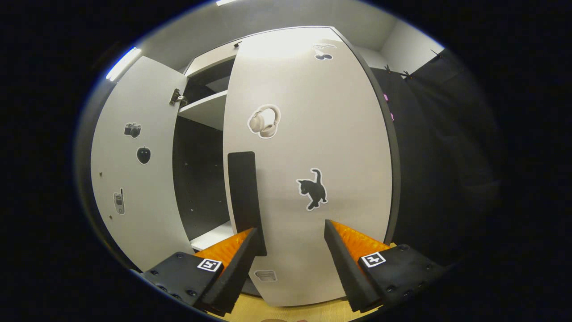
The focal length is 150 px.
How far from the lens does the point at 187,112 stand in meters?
0.319

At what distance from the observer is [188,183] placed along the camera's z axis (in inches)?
14.42

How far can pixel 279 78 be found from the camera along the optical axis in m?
0.224

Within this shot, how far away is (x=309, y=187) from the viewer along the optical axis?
0.213 metres

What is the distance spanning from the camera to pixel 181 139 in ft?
1.103

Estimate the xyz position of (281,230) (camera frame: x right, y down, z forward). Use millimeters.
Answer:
(-9, 127, 217)

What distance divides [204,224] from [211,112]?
0.432 metres

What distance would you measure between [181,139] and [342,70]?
0.462 metres

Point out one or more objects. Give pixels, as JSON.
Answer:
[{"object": "handle", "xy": [243, 197]}]

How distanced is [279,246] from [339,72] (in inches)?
15.27

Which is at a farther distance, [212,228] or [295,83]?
[212,228]

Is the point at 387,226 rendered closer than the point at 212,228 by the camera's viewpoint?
Yes

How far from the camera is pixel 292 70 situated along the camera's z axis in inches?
8.70

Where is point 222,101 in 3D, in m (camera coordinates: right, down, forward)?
(-0.162, -0.181, 0.305)

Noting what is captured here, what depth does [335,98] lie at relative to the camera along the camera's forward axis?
0.210 metres

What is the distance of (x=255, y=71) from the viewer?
23.1 centimetres

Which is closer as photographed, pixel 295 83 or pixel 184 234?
pixel 295 83

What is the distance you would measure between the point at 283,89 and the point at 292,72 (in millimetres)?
53
